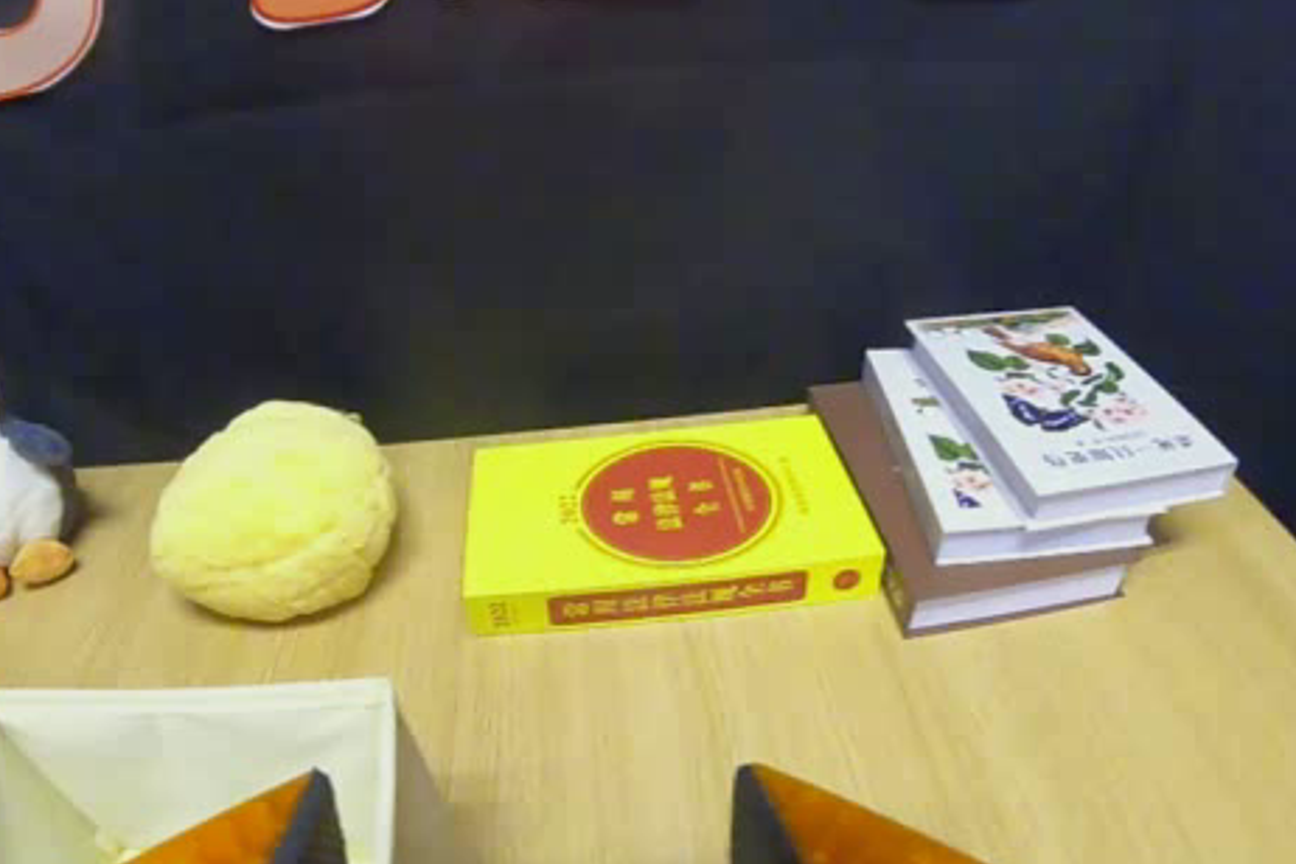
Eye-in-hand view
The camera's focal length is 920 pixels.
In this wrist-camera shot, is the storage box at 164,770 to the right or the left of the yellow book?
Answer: left
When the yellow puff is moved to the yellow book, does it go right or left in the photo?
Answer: right
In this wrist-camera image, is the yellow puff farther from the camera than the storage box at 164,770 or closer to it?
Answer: farther
